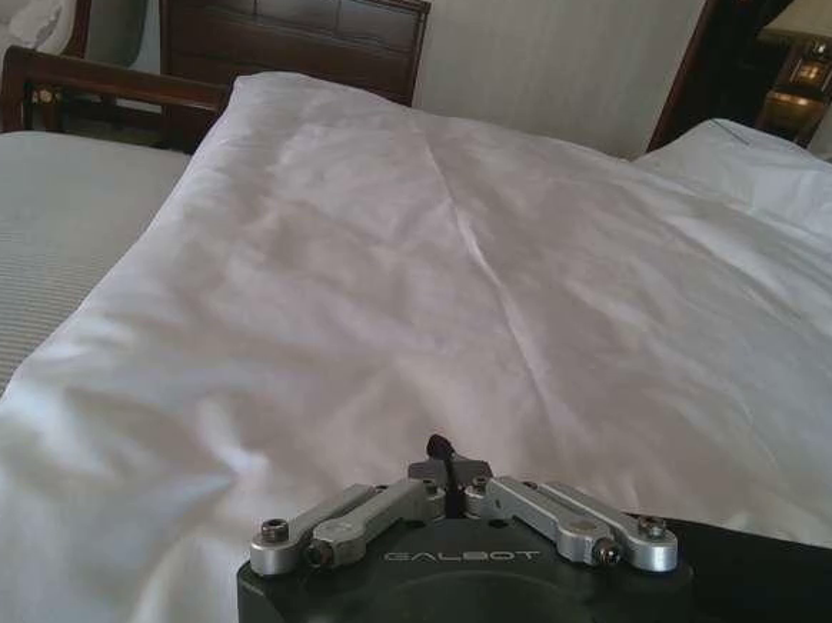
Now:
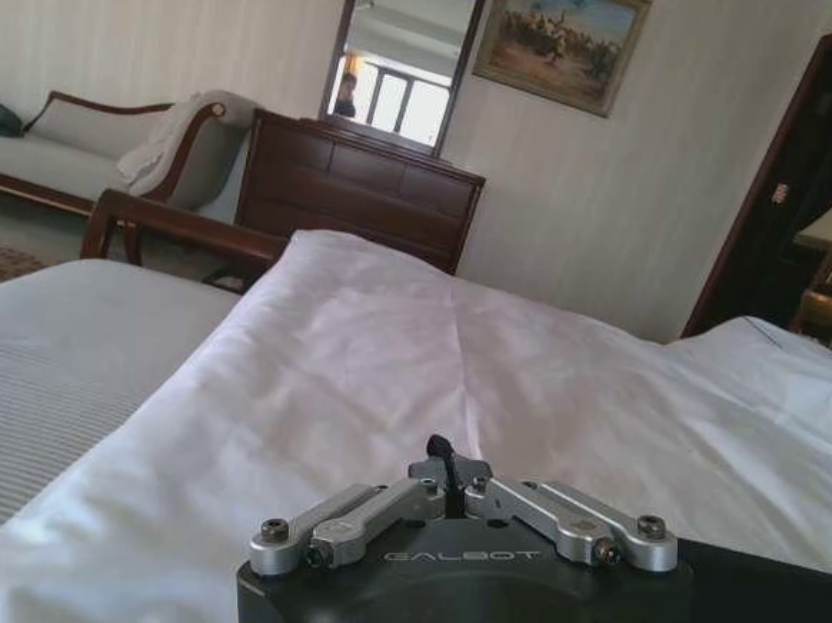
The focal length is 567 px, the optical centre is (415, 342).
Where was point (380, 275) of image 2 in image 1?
[339, 109]
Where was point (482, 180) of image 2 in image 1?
[427, 6]
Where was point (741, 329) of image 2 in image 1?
[709, 132]
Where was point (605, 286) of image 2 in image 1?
[564, 115]
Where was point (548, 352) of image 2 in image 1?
[524, 168]
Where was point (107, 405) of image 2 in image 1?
[83, 270]
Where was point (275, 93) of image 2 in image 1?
out of view
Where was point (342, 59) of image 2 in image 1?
out of view
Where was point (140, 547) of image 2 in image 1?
[173, 351]
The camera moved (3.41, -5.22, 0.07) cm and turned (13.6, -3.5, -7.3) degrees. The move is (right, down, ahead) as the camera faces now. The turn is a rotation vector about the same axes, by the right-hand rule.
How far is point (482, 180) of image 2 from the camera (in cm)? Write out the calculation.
Same point in image 1: (427, 6)
Lens distortion: small
With the camera's turn undone = (427, 6) rotated by (-13.6, 3.5, 7.3) degrees = (489, 172)
Shift in y = 172 - 180 = -8 px, too small to triangulate
Depth ≈ 279.4 cm
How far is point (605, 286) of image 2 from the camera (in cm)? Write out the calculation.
Same point in image 1: (564, 115)
Lens distortion: small
With the camera's turn undone = (564, 115) rotated by (-13.6, 3.5, 7.3) degrees = (610, 279)
Shift in y = 279 - 286 = -7 px, too small to triangulate
Depth ≈ 345.4 cm
